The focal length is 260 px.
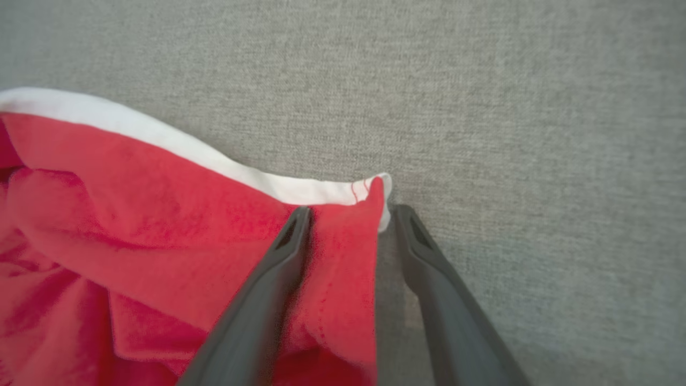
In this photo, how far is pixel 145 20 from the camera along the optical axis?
0.144 meters

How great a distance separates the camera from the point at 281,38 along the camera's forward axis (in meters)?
0.115

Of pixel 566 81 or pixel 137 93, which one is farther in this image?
pixel 137 93

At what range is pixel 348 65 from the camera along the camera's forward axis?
4.12 inches

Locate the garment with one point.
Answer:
(134, 215)

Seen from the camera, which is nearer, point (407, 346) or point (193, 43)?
point (407, 346)

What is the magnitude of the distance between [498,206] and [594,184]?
0.029m

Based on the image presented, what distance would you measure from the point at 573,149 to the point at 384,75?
0.068 metres

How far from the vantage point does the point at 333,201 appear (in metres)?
0.101

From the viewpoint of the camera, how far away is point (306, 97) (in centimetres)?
10.8

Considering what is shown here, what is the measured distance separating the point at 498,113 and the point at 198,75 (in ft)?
0.437

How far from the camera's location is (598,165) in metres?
0.080

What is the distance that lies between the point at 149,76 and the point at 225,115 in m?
0.060

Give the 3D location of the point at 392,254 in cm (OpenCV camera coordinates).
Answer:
(1.8, 2.3, 9.5)

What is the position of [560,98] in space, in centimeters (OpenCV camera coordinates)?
(7.2, -3.0, 8.4)

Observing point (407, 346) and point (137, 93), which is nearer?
point (407, 346)

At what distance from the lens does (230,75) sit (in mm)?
121

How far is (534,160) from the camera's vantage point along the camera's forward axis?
84mm
